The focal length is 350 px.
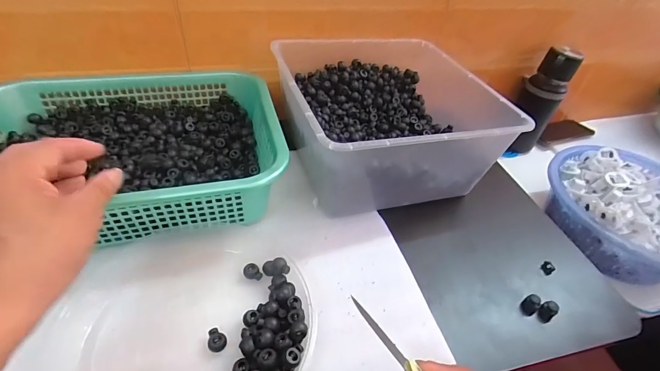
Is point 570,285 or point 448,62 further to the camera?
point 448,62

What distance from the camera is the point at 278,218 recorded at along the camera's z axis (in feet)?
1.57

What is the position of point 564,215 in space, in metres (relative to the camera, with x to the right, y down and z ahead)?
(0.390, 0.050, 0.580)

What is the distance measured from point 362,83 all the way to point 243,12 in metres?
0.23

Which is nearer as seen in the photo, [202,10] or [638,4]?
[202,10]

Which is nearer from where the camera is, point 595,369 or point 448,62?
point 448,62

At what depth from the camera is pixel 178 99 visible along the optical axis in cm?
57.0

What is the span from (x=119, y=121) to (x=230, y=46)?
221mm

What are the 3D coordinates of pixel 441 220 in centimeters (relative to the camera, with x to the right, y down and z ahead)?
(17.4, 5.4, 54.2)

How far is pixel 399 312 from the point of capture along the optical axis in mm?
384

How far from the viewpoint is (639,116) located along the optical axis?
0.93 m

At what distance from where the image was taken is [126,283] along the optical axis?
1.281ft

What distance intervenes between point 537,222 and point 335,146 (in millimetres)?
352

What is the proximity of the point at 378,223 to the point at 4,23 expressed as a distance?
1.886 feet

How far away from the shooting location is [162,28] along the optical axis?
0.52 meters

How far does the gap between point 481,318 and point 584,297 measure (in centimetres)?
14.3

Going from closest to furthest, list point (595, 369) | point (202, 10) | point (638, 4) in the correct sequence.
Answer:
point (202, 10), point (638, 4), point (595, 369)

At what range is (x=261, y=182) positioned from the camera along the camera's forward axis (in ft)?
1.25

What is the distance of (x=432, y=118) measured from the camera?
629 millimetres

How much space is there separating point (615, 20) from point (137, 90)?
3.311 feet

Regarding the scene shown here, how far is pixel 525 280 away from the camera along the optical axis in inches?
17.76

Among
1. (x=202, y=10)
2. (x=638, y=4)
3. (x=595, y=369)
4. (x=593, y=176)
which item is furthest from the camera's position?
(x=595, y=369)

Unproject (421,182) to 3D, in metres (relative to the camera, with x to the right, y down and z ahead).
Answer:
(0.126, -0.004, 0.480)
